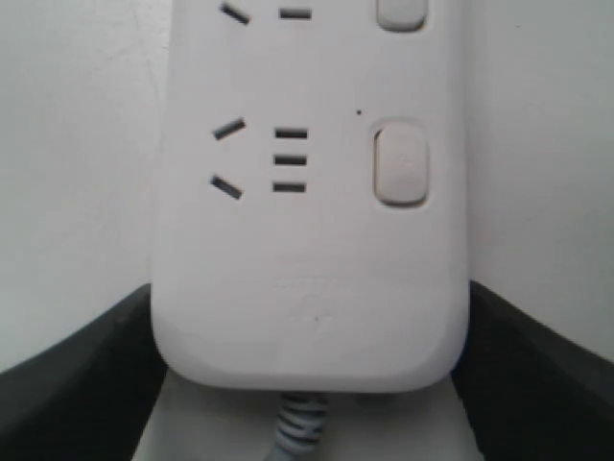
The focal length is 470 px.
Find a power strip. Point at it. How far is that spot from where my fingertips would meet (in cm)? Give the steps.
Where the fingertips would meet: pixel (311, 335), depth ≈ 12.0 cm
Power strip: pixel (308, 240), depth ≈ 10.2 cm
Ahead = object depth − fingertip depth = 10.2 − 12.0 = -1.8 cm
Right of the fingertips ≈ -0.1 cm
Down from the fingertips ≈ -2.5 cm
Total distance = √(ahead² + right² + down²) = √((-1.8)² + (-0.1)² + (-2.5)²) = 3.1 cm
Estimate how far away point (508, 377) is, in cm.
7.7
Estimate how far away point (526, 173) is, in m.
0.138
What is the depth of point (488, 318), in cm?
9.5
